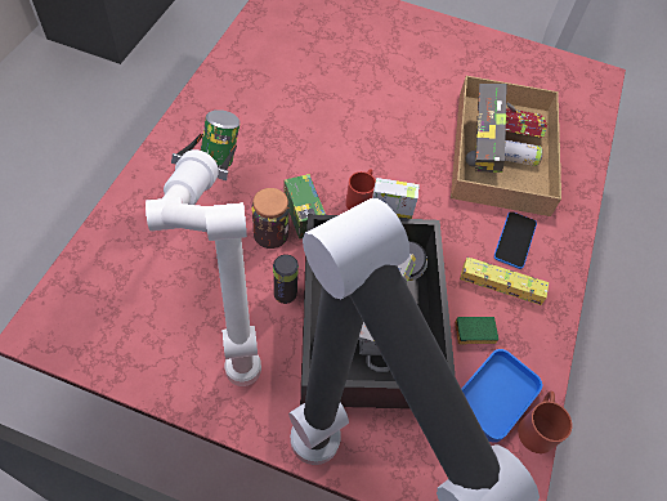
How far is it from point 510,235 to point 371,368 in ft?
1.670

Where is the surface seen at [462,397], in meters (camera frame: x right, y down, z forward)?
(0.137, 0.155, 0.679)

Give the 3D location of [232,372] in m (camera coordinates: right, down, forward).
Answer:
(-0.207, 0.250, 1.321)

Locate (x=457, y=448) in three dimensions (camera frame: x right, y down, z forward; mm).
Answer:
(130, 207, 671)

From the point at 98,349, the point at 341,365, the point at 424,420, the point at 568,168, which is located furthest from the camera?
the point at 568,168

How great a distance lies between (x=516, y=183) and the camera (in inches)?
66.23

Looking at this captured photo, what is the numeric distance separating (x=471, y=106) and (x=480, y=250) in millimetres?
485

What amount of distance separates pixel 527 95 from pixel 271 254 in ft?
2.861

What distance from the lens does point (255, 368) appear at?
1329 mm

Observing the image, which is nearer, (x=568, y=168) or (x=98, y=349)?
(x=98, y=349)

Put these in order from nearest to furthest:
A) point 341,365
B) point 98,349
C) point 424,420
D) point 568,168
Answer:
point 424,420
point 341,365
point 98,349
point 568,168

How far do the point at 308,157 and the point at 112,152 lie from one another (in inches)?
49.16

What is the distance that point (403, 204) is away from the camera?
4.731 ft

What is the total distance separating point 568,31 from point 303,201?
4.519 feet

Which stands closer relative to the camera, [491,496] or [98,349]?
[491,496]

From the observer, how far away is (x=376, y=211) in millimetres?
642

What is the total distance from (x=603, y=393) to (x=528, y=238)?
925 mm

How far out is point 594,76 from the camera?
75.97 inches

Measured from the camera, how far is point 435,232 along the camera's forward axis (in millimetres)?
1438

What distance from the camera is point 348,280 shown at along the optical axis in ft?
2.035

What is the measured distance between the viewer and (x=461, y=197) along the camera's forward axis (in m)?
1.633

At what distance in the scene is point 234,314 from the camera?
116.1 cm
